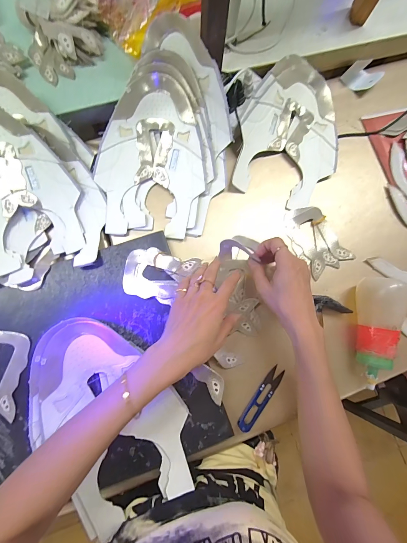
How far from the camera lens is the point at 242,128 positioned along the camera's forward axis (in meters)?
0.416

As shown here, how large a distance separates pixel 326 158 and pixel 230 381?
40.9 cm

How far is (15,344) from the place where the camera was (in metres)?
0.352

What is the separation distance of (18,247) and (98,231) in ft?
0.403

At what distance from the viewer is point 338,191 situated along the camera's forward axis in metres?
0.443

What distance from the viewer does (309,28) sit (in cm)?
48.5

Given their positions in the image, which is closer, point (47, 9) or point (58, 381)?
point (58, 381)

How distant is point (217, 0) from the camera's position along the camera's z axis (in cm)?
31.5

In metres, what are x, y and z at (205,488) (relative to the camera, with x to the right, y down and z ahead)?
(0.003, 0.265, 0.314)

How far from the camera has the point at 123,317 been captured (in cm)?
36.7

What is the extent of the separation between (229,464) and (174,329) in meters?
0.231

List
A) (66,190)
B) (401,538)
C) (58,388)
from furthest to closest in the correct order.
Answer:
1. (401,538)
2. (66,190)
3. (58,388)

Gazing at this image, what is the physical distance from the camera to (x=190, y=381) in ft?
1.163

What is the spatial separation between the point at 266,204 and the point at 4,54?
1.605 feet

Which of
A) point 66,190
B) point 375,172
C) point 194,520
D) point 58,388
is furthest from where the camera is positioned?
point 375,172

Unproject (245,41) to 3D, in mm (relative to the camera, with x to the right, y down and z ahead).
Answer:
(77, -417, 463)

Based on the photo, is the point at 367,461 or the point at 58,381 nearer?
the point at 58,381

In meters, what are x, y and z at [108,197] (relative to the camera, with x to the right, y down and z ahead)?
(-0.155, -0.120, 0.416)

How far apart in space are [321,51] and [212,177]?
1.047ft

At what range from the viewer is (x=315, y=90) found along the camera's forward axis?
474 mm

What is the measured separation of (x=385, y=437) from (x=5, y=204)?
147.6 centimetres

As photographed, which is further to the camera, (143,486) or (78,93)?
(78,93)

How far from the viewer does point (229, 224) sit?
431mm
